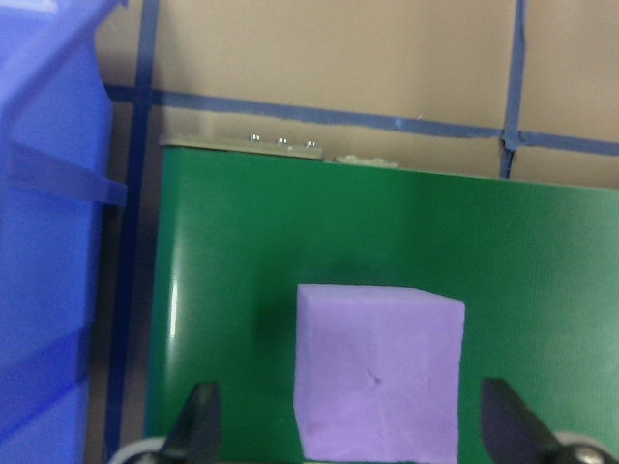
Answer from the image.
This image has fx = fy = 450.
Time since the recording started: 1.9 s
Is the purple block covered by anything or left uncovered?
The purple block is uncovered.
From this vantage point, how far off is the block at [377, 383]?
approximately 17.6 cm
How much distance separates the camera from the spot at [308, 118]?
approximately 29.2 cm
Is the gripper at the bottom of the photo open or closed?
The gripper is open.
In this picture, how far from the camera is the spot at [10, 105]?
approximately 15.2 cm
What's the z-distance of the spot at [293, 230] from the camera?
approximately 22.1 cm
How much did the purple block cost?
Can't tell from the photo.
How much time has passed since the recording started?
1.9 seconds have passed since the recording started.
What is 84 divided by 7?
84 divided by 7 is 12.
